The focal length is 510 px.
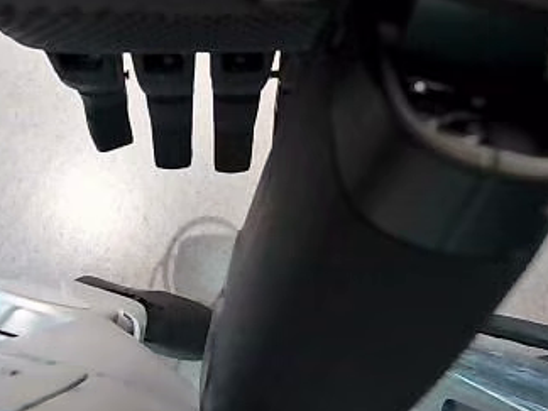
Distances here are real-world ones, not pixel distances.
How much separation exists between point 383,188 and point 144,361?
135mm

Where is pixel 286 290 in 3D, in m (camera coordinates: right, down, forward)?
(0.002, 0.011, 0.068)

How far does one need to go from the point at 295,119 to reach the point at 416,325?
2.8cm

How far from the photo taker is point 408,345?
0.215 feet

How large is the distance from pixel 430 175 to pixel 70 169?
55.7 centimetres

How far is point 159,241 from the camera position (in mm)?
564

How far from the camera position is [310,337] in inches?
2.86

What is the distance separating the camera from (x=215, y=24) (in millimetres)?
62

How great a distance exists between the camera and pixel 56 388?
0.127 metres

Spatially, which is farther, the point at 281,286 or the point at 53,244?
the point at 53,244

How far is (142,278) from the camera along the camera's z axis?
55.7 cm

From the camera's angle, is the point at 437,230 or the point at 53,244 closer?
the point at 437,230

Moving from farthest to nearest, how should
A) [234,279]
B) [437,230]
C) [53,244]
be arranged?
1. [53,244]
2. [234,279]
3. [437,230]

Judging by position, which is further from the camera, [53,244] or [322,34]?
[53,244]

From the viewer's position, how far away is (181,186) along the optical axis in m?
0.572

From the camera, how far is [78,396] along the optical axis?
0.126 meters

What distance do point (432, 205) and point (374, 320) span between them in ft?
0.068

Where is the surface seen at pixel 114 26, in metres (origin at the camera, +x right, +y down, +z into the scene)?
(-0.020, -0.023, 0.064)

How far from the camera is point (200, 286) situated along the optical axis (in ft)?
1.875

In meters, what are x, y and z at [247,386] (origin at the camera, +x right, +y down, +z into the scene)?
(-0.005, 0.031, 0.088)

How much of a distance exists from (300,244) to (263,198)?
0.040 feet

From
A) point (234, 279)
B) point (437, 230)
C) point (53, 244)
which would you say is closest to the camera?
point (437, 230)
